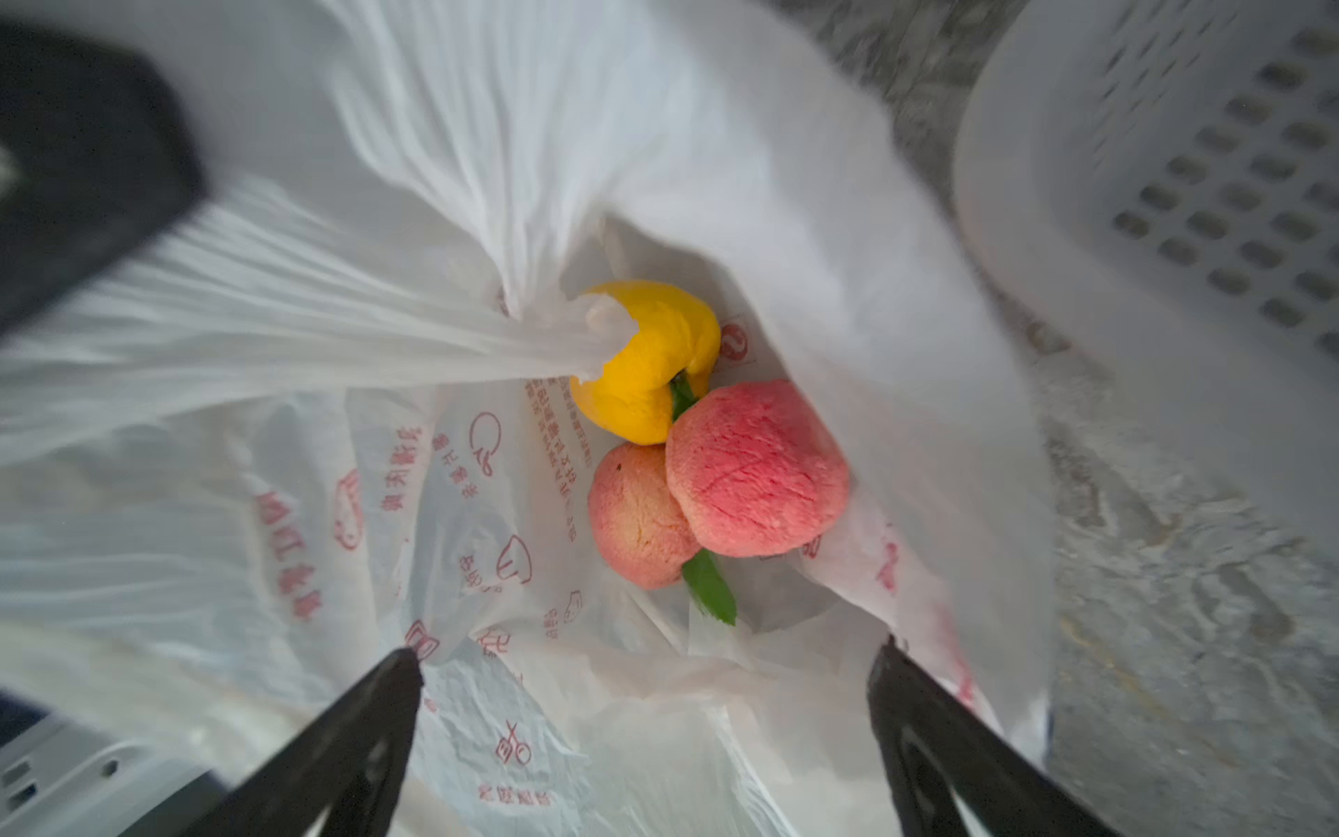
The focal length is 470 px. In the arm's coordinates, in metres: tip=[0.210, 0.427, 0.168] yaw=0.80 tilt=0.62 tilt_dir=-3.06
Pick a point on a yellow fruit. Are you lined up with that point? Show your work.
Yellow fruit: pixel (651, 354)
Spot straight below the gripper: (753, 558)
Error right in the image ≈ -0.040 m
Error up in the image ≈ 0.064 m
Image right, in the arm's axes = (cos(yaw), sin(yaw)) = (cos(0.80), sin(0.80)) = (0.697, 0.717)
Image up, in the arm's axes = (-sin(yaw), cos(yaw)) = (-0.717, 0.697)
Move = error right · image right + error up · image up = -0.040 · (0.697, 0.717) + 0.064 · (-0.717, 0.697) = (-0.074, 0.016) m
New position = tip + move = (0.210, 0.427) + (-0.074, 0.016) = (0.136, 0.443) m
Distance to move = √((-0.074)² + 0.016²) = 0.076 m
Lined up (within 0.02 m)? 0.076 ≥ 0.02, so no
